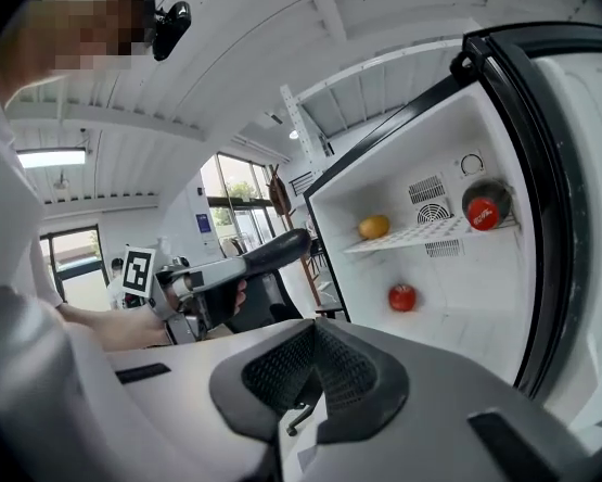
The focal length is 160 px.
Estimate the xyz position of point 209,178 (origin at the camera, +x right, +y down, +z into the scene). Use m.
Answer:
(-2.489, -1.665, 4.023)

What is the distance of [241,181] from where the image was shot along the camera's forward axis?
16.523 feet

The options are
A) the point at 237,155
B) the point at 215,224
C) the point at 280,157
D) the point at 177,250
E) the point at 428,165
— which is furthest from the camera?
the point at 280,157

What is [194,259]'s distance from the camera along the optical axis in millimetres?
2999

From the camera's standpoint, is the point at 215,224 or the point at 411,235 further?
the point at 215,224

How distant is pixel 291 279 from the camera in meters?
4.450

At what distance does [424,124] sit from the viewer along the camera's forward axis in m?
0.140

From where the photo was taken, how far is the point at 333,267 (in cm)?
40.6

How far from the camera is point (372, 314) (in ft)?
1.413

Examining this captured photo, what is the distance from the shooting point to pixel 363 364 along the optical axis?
6.1 cm

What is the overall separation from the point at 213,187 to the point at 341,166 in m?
4.699

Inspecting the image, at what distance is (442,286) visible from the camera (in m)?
0.339

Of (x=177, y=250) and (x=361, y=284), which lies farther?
(x=177, y=250)

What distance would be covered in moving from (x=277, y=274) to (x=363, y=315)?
2.627 feet

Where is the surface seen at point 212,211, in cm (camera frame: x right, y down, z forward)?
(-226.8, -74.4, 390.8)

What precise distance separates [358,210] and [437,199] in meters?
0.212

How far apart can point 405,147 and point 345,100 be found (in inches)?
36.68
